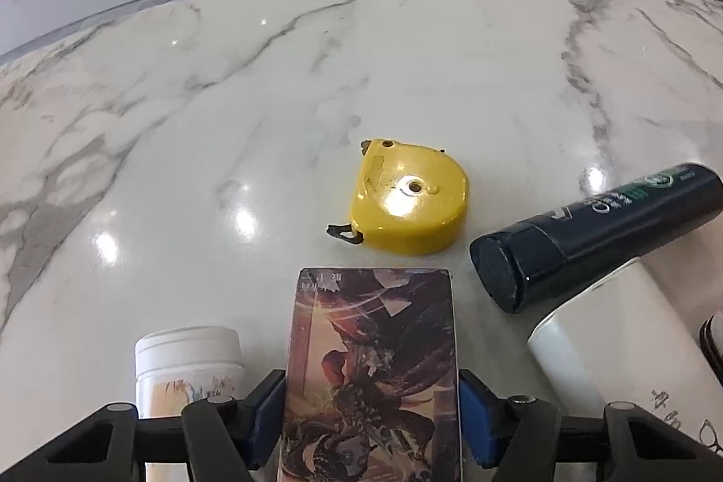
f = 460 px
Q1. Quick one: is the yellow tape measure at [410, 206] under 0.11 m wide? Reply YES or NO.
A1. YES.

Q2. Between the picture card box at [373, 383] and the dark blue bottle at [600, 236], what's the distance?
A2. Around 0.101 m.

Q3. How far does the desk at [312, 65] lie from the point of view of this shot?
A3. Around 0.270 m.

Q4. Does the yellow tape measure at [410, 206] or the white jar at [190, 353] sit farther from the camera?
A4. The yellow tape measure.

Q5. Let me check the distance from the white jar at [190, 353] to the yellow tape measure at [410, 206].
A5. Around 0.102 m.

